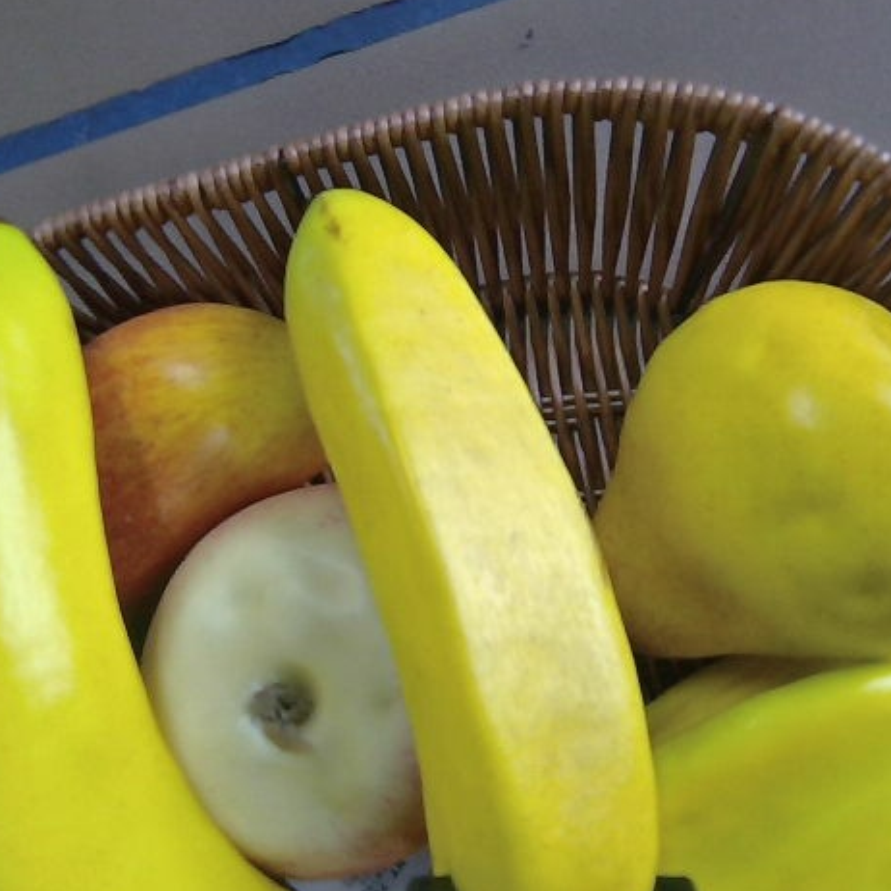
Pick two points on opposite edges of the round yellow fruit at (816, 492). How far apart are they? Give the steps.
Physical size ≈ 6.9 cm
Edge pixels: (816, 284), (816, 654)
Size in pixels = 654 - 284 = 370 px
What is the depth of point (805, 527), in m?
0.150
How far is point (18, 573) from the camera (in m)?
0.134
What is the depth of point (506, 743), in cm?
11.4
